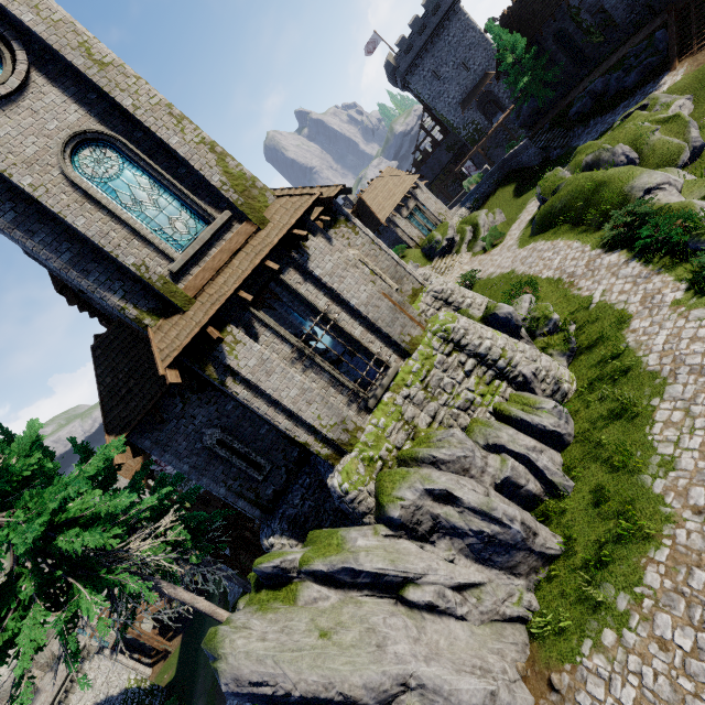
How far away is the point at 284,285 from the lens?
11.1 metres

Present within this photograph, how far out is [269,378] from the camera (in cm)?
1030

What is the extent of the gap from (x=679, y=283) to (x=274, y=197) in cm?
1370

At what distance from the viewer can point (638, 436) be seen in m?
9.57

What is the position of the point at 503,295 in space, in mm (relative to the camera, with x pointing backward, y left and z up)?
(-17625, -7573, 2837)

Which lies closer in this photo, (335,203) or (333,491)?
(333,491)

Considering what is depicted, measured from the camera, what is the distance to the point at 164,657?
123ft

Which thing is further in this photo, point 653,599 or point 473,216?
point 473,216

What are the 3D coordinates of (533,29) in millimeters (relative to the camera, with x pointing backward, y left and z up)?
(-32312, -16611, 29637)

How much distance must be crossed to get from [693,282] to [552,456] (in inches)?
292

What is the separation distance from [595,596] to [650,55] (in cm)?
3424

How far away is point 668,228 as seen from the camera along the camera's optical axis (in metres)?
13.1

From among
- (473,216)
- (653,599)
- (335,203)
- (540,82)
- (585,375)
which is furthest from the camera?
(540,82)

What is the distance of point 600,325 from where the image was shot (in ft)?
43.3

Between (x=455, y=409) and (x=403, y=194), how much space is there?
27997 millimetres

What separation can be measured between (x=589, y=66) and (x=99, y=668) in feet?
223

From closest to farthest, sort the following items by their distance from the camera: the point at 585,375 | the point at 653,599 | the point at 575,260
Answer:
the point at 653,599
the point at 585,375
the point at 575,260

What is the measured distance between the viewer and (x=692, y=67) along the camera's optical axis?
20.3m

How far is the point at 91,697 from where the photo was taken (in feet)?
88.6

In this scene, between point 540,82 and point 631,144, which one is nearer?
point 631,144

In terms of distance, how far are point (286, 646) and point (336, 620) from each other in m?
1.24

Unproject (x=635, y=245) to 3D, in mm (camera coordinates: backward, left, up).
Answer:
(-14148, -11341, 4311)

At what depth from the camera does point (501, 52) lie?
3319 cm
